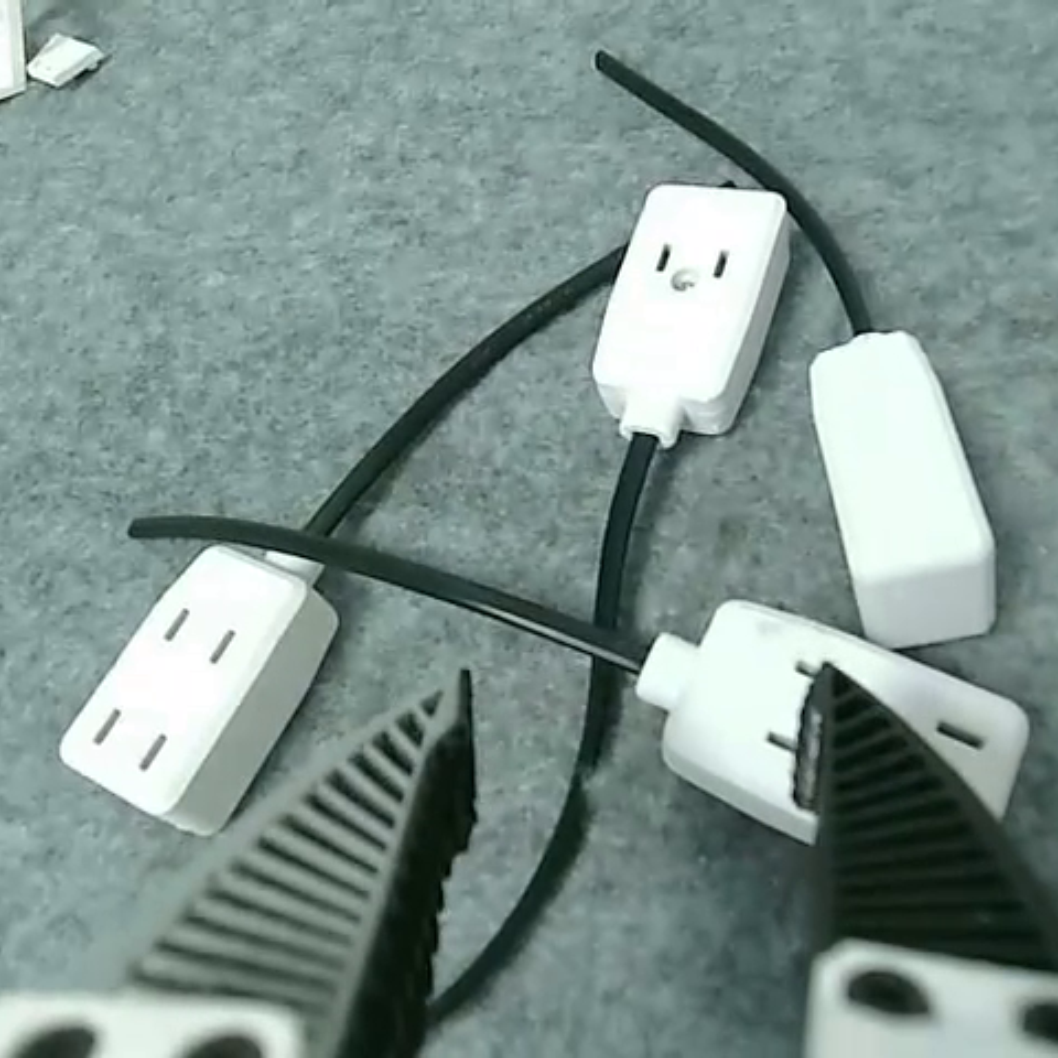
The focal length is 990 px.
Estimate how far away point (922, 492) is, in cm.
15.5
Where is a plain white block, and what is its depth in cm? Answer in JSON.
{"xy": [900, 483], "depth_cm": 15.7}
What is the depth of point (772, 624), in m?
0.159
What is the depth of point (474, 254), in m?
0.243
